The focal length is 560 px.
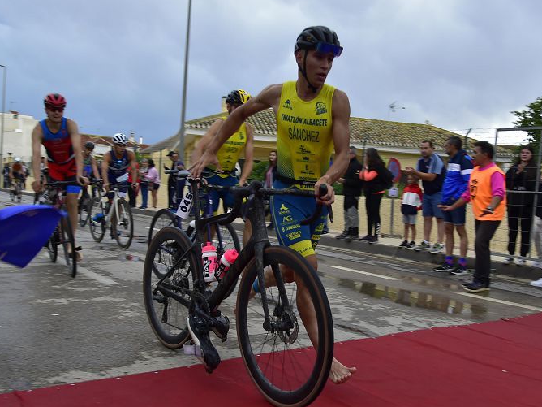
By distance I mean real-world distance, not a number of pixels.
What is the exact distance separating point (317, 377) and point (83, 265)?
5456 millimetres

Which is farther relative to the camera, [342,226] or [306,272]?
[342,226]

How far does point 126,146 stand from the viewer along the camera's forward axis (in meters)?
10.7

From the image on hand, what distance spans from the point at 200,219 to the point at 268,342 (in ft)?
3.13

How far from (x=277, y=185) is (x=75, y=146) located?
14.3 feet

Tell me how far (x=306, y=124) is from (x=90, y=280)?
154 inches

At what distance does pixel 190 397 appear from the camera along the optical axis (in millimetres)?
3113

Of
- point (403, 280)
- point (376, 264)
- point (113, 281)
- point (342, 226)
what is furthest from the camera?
point (342, 226)

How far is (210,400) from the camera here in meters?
3.08

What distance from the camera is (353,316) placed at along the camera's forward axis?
206 inches

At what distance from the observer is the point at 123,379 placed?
11.0ft

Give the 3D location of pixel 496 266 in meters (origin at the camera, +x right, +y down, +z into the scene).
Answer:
(3.60, 1.00, 8.84)

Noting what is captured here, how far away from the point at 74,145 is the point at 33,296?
240 cm

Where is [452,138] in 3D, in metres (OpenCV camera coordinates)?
(2.80, -1.00, 8.59)

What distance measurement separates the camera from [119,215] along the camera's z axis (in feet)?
31.2

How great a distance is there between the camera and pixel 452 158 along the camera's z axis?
8641mm

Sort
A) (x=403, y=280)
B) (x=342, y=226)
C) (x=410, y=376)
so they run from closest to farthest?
(x=410, y=376)
(x=403, y=280)
(x=342, y=226)

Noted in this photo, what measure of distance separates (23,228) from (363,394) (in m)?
3.67

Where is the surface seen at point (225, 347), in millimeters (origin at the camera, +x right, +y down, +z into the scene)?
(-334, 1068, 4133)

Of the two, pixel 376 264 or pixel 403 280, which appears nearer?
pixel 403 280

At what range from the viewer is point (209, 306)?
342cm

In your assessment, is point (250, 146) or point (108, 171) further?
point (108, 171)

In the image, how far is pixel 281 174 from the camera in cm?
364
